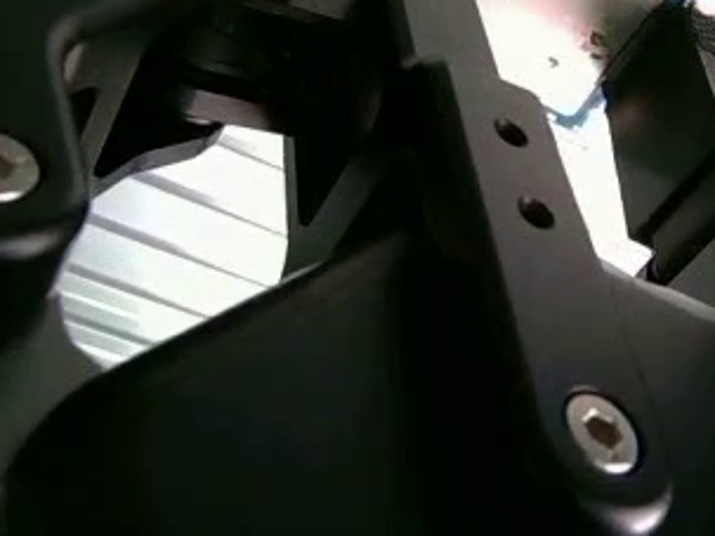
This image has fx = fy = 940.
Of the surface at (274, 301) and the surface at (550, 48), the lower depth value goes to the surface at (274, 301).
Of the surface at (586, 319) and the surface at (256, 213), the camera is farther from the surface at (256, 213).
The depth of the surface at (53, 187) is 70 millimetres.
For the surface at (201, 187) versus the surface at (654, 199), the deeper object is the surface at (201, 187).
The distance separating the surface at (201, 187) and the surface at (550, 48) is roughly 332 millimetres.
